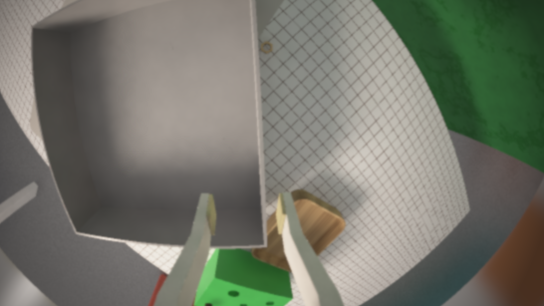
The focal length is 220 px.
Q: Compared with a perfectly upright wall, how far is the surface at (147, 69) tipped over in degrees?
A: 90
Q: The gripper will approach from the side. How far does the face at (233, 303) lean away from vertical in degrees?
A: 90
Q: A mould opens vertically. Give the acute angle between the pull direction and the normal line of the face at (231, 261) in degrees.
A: 90
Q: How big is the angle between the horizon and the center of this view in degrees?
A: 70
